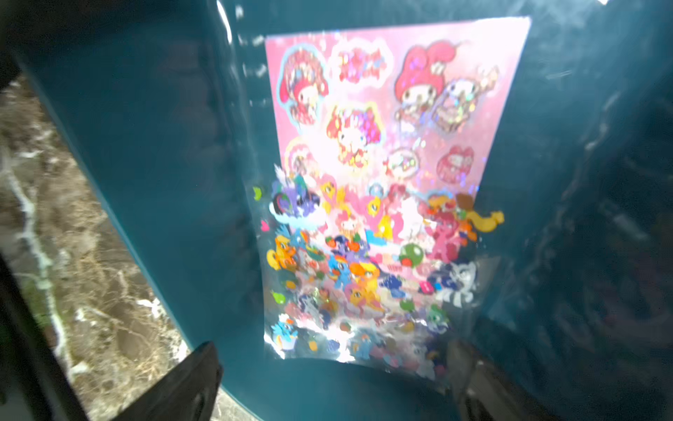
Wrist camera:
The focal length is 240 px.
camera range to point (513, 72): 0.088 m
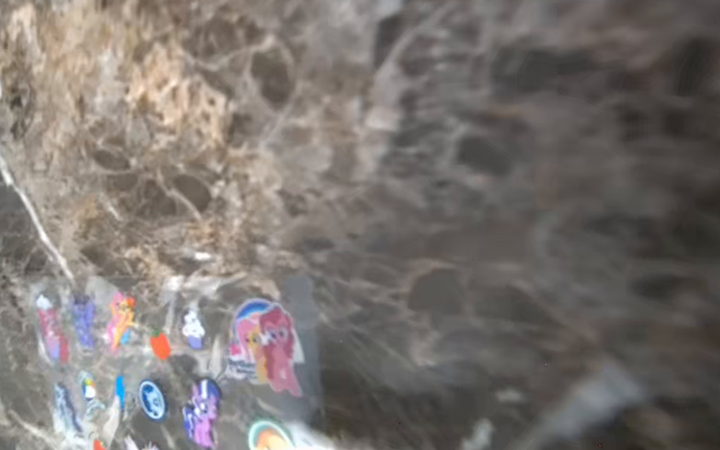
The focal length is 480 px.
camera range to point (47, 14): 0.118 m
